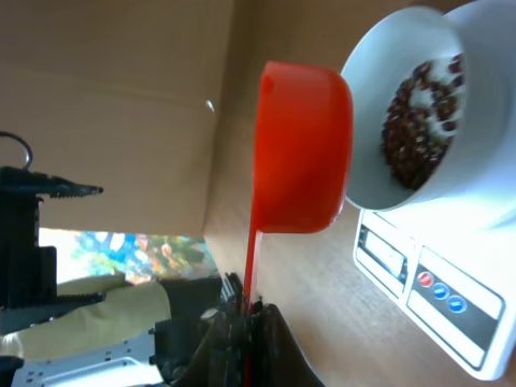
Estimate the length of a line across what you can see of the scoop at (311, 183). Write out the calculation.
Actual size ≈ 2.7 cm
Endpoints: (254, 179), (344, 186)
Apparent size = √((344 − 254)² + (186 − 179)²) = 90 px
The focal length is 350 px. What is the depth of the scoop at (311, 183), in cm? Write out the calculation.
Distance = focal length × actual size ÷ apparent size = 350 × 2.7 ÷ 90 = 10.5 cm
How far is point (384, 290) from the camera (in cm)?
30.1
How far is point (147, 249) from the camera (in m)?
2.754
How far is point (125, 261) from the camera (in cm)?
272.9
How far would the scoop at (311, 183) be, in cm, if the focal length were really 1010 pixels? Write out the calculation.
Distance = focal length × actual size ÷ apparent size = 1010 × 2.7 ÷ 90 = 30.3 cm
